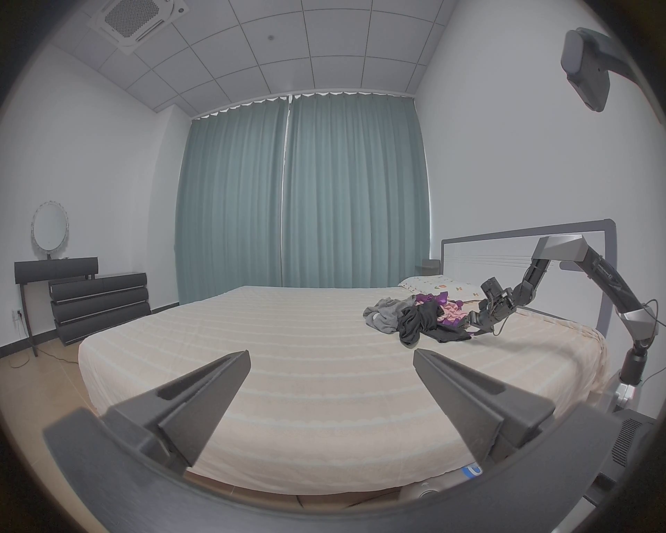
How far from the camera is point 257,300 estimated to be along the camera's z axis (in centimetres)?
114.7

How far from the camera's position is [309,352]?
52.4 centimetres

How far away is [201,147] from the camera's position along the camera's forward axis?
1.906 metres

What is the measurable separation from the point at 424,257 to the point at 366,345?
5.654ft

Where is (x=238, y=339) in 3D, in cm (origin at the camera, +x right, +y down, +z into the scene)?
(-33.3, 26.0, 56.6)

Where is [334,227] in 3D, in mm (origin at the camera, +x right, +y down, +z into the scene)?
(19, -423, 1922)

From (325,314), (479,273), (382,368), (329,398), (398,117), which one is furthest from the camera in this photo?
(398,117)

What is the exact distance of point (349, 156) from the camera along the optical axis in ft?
6.132

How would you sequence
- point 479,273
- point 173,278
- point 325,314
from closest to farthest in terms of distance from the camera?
point 325,314 < point 479,273 < point 173,278

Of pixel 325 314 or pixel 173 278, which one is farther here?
pixel 173 278

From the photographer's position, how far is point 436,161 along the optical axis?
1595 mm

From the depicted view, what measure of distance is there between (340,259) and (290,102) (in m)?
2.193

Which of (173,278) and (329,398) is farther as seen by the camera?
(173,278)

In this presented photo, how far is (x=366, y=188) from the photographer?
6.193ft

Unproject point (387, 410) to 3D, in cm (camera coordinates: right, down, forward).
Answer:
(10.9, 28.5, 28.7)

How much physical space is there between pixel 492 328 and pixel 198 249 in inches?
108.86

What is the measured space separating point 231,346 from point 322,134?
228.7 cm

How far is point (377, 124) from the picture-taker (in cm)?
183.1

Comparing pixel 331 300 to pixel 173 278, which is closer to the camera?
pixel 331 300

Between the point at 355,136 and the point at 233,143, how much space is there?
156.5 centimetres

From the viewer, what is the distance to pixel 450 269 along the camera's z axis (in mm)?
1461

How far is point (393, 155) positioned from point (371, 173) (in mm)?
384

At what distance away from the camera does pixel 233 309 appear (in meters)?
0.916
